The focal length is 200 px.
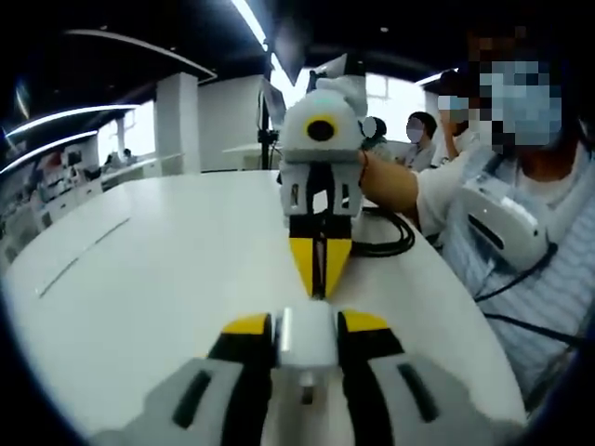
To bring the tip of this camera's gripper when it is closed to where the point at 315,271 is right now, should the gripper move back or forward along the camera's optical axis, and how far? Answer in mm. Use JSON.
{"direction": "forward", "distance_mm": 33}

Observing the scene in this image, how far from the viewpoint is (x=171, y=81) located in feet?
8.96

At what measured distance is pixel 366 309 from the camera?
0.15 metres

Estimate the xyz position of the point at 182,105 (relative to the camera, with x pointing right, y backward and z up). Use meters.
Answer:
(-2.586, -3.092, 2.529)

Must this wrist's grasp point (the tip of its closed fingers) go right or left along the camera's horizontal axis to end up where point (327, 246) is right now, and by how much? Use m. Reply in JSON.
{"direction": "right", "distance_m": 0.023}

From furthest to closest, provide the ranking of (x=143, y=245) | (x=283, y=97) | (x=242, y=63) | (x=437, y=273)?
(x=242, y=63)
(x=283, y=97)
(x=143, y=245)
(x=437, y=273)

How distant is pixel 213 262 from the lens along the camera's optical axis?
211 mm

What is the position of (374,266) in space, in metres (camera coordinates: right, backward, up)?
(0.082, -0.209, -0.050)

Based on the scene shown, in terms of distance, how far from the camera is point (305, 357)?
0.08 meters

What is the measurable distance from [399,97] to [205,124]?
4884 mm

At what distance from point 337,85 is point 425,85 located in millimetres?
5552

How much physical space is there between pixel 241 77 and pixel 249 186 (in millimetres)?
4819

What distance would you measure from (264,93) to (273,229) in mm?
699

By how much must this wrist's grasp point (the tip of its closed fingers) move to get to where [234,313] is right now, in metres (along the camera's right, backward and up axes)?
(-0.055, -0.024, -0.028)

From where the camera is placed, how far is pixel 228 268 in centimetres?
20.3

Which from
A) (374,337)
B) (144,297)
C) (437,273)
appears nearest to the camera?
(374,337)

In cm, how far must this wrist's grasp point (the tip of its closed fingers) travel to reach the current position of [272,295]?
5.5

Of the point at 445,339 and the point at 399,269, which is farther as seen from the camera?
the point at 399,269

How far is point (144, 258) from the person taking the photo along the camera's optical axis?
202 millimetres

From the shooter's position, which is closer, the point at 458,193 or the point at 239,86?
the point at 458,193

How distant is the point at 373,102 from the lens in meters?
3.85

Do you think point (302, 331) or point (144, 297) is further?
point (144, 297)

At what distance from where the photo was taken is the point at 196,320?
0.14 m

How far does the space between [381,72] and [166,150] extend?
5.38 m

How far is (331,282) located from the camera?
0.482 feet

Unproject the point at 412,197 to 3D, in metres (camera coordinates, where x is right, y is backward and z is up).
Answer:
(0.216, -0.340, 0.049)

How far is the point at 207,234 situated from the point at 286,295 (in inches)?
6.71
